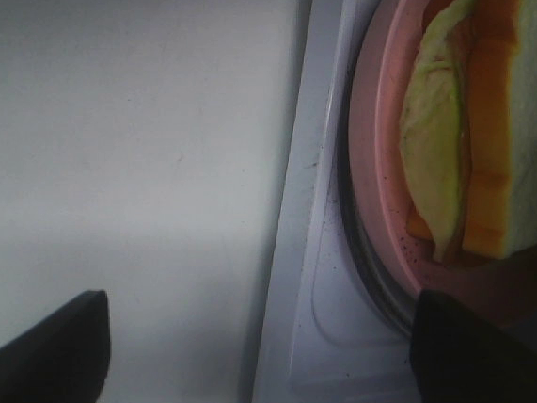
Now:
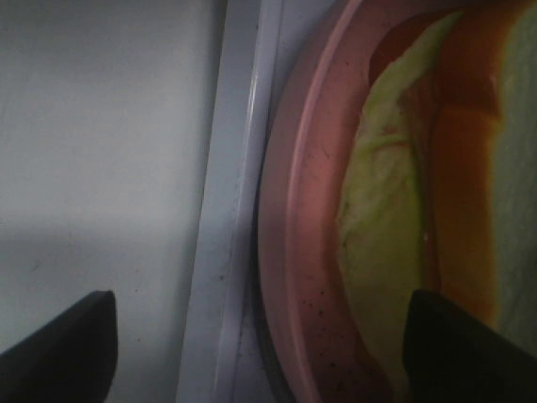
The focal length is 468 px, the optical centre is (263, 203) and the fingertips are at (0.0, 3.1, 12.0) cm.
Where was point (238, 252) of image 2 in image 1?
[327, 146]
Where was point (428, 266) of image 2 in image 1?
[464, 156]
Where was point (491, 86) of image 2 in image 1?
[511, 23]
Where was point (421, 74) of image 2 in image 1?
[462, 19]
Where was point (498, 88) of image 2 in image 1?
[516, 24]
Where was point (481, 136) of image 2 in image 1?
[504, 57]
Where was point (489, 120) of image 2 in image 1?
[509, 46]
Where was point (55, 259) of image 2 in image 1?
[192, 154]
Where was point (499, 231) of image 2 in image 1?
[515, 122]
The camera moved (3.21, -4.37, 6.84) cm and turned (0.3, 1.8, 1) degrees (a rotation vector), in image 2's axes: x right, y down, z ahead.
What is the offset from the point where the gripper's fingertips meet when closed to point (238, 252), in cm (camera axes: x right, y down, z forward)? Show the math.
Match in image 1: (327, 146)
Lens distortion: small
Corrected for the turn = (327, 146) rotated by (-0.3, -1.8, -1) degrees = (311, 148)
Disparity in y = 148 - 252 = -104 px
Pixels from centre = 148 - 203 = -55 px
Depth = (focal length * move down - pixels from centre * move ahead) / disparity = (468 * (-4.37) - (-55) * 6.84) / (-104) = (-2045.16 - (-376.2)) / (-104) = -1668.96 / (-104) = 16.0 cm
Right of the camera = (x - centre x) * depth / focal length = (238 - 263) * 16.0 / 468 = -0.9 cm
Down from the camera = (y - centre y) * depth / focal length = (252 - 203) * 16.0 / 468 = 1.7 cm
Offset = (right, down, depth) - fingertips = (-0.9, 1.7, 16.0) - (0.0, 3.1, 12.0) = (-0.9, -1.4, 4.0) cm
Is that point where the fingertips would close? no
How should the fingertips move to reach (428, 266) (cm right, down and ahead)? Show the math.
Match in image 1: (464, 156)
Lens distortion: small
Corrected for the turn = (464, 156) rotated by (-0.3, -1.8, -1) degrees = (446, 156)
Disparity in y = 156 - 266 = -110 px
Pixels from centre = 156 - 203 = -47 px
Depth = (focal length * move down - pixels from centre * move ahead) / disparity = (468 * (-4.37) - (-47) * 6.84) / (-110) = (-2045.16 - (-321.48)) / (-110) = -1723.68 / (-110) = 15.7 cm
Right of the camera = (x - centre x) * depth / focal length = (428 - 263) * 15.7 / 468 = 5.5 cm
Down from the camera = (y - centre y) * depth / focal length = (266 - 203) * 15.7 / 468 = 2.1 cm
Offset = (right, down, depth) - fingertips = (5.5, 2.1, 15.7) - (0.0, 3.1, 12.0) = (5.5, -1.0, 3.7) cm
Is that point where the fingertips would close? no
